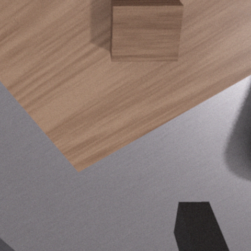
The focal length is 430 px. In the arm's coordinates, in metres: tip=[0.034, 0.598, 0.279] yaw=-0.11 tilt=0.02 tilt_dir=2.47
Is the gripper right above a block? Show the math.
Block: at (145, 30)
Where the gripper would land: (75, 27)
Error right in the picture ≈ 0.051 m
Error up in the picture ≈ 0.006 m
Picture right, in the arm's axes = (cos(yaw), sin(yaw)) = (cos(-0.11), sin(-0.11)) = (0.994, -0.110)
Picture up, in the arm's axes = (-sin(yaw), cos(yaw)) = (0.110, 0.994)
Move = error right × picture right + error up × picture up = 0.051 × (0.994, -0.110) + 0.006 × (0.110, 0.994) = (0.051, 0.000) m
Target = tip + move = (0.034, 0.598) + (0.051, 0.000) = (0.085, 0.598) m
Distance to move = √(0.051² + 0.000²) = 0.051 m
Lined up (within 0.02 m)? 0.051 ≥ 0.02, so no
